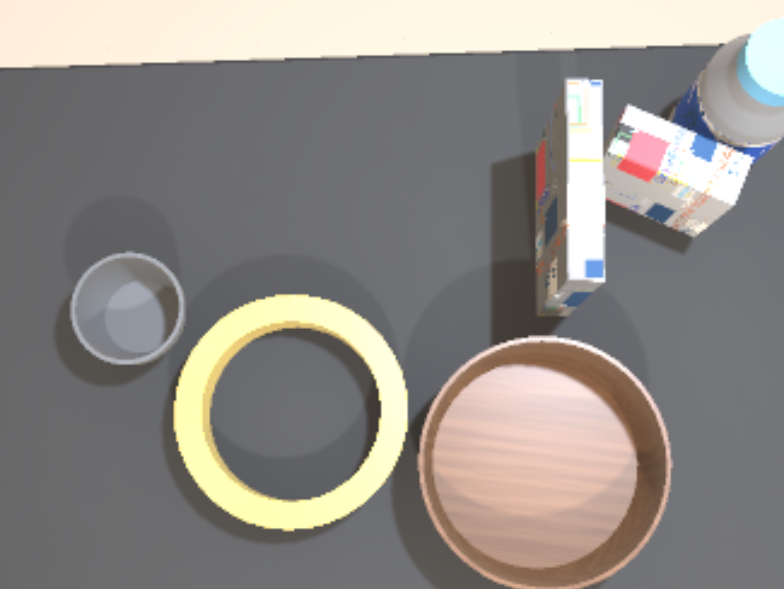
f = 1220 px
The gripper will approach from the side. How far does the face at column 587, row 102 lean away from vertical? 89°
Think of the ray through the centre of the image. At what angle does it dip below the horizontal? 82°
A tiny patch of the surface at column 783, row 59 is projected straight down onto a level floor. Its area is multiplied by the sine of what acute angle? 90°
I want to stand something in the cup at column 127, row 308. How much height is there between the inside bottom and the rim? 28mm
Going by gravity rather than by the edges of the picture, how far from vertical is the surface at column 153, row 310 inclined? 90°
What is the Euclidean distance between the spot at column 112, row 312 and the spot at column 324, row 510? 130mm
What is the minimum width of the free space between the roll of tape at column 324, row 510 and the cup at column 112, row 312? 8mm
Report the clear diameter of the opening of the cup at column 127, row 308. 44mm
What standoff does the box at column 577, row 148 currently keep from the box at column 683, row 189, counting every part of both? 8mm
